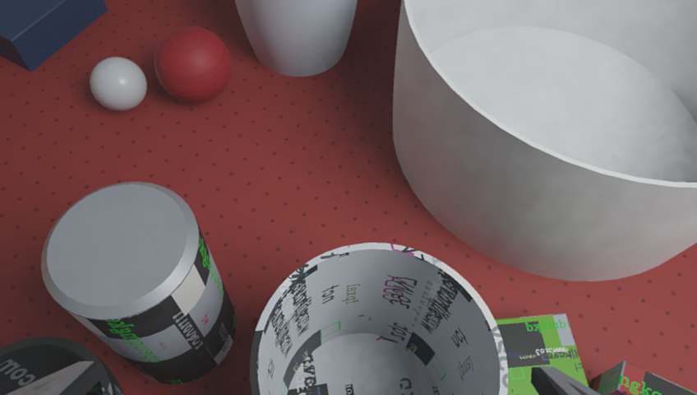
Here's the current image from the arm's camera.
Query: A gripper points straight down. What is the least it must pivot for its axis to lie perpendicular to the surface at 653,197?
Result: 90 degrees
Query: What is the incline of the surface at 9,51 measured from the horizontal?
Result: 90 degrees
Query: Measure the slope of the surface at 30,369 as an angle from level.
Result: 82 degrees
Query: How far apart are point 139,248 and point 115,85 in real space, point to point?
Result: 21.0 cm
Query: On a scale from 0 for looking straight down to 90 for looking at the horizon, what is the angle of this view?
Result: 32 degrees
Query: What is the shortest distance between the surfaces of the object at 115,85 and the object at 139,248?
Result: 14.5 cm
